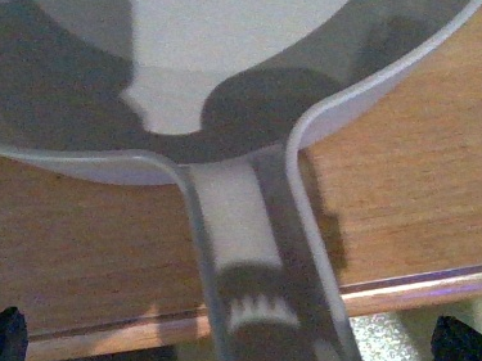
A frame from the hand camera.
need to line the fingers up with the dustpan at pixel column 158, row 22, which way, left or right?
Left.
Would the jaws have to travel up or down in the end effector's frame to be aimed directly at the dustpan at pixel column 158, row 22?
Up.
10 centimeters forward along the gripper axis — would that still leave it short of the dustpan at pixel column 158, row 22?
Yes.
